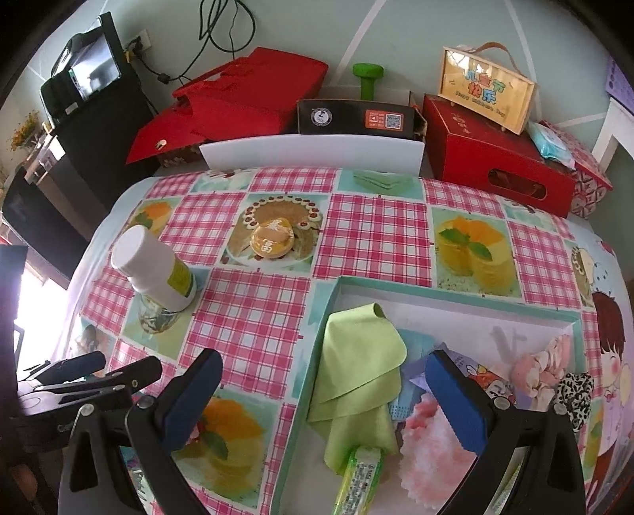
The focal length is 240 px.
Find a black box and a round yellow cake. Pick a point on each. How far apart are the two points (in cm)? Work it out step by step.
Black box: pixel (356, 117), depth ≈ 30.3 cm
Round yellow cake: pixel (272, 241), depth ≈ 25.5 cm
Difference across the image ≈ 22.8 cm
Depth difference = 30.3 − 25.5 = 4.8 cm
Straight-line distance = √(difference across the image² + depth difference²) = √(22.8² + 4.8²) = 23.3 cm
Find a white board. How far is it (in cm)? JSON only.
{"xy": [312, 152], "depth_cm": 35.3}
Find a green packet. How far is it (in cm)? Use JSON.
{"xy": [360, 475], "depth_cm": 11.4}
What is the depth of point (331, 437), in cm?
15.6
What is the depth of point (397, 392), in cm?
16.1
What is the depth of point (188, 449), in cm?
16.9
